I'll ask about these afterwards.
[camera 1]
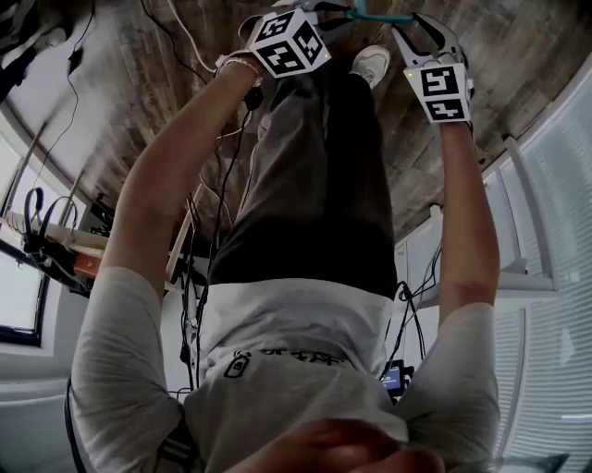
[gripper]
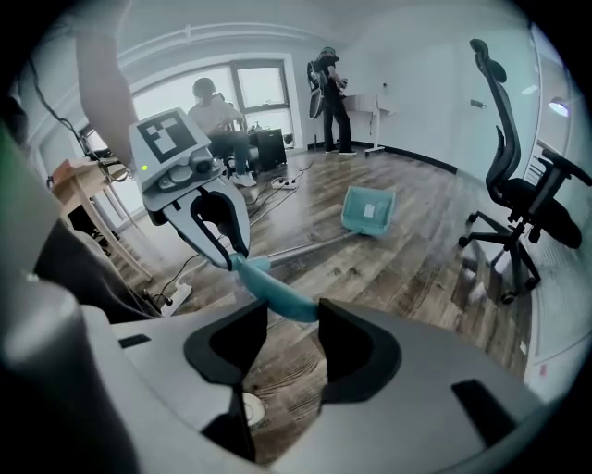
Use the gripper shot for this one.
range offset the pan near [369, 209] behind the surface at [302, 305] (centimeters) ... 57.9
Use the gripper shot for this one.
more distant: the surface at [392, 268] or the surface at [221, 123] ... surface at [221, 123]
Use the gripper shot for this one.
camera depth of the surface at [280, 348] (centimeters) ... 37.5
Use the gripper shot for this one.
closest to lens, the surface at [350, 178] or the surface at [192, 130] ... surface at [192, 130]
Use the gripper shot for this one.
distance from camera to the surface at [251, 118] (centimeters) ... 203.3
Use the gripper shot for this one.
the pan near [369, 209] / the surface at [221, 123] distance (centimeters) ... 164.0
